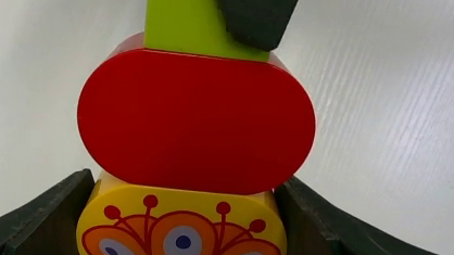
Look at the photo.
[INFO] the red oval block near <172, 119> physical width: 4 cm
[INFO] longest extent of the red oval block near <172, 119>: 6 cm
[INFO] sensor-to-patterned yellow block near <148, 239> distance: 12 cm
